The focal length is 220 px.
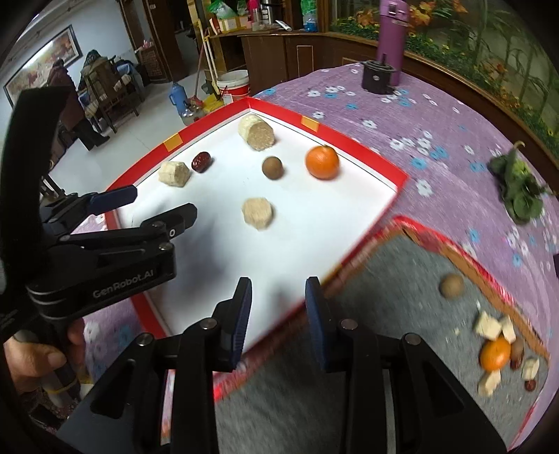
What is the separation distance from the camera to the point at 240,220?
197 millimetres

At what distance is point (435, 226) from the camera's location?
17.9 cm

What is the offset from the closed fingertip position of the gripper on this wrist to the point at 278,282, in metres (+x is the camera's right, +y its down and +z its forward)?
(0.000, 0.004, 0.036)

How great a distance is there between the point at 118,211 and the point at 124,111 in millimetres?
3157

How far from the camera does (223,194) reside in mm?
215

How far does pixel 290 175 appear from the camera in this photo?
0.723 feet

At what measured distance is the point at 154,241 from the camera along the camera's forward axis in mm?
106

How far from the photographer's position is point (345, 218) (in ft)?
0.622

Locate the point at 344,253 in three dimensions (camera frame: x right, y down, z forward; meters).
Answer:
(0.056, 0.020, 0.173)

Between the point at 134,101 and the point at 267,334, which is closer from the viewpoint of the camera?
the point at 267,334

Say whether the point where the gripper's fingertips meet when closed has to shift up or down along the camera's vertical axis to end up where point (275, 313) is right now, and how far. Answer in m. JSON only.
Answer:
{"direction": "down", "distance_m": 0.026}

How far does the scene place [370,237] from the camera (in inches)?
6.65

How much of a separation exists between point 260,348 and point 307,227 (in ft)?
0.355

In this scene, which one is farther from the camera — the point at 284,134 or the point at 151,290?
the point at 284,134

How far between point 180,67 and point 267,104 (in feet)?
12.181

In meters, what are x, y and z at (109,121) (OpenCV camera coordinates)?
(-2.231, -1.451, 1.917)

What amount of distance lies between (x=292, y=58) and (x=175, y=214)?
1430 mm

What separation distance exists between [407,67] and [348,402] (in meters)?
1.306

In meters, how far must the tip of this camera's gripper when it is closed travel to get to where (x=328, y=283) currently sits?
0.048

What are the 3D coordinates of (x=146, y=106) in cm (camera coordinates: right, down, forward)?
(-184.6, -174.7, 224.2)

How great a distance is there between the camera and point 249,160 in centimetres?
23.8

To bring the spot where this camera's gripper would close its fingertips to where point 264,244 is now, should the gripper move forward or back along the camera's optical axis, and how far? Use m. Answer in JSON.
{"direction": "forward", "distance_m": 0.053}

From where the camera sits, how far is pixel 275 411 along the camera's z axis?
11.3 cm

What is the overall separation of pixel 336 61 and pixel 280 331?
1.449 m

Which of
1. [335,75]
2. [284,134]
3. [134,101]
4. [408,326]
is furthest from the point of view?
[134,101]

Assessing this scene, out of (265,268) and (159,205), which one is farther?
(159,205)

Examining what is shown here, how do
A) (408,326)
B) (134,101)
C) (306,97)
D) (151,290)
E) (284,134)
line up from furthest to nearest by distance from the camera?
(134,101)
(306,97)
(284,134)
(151,290)
(408,326)
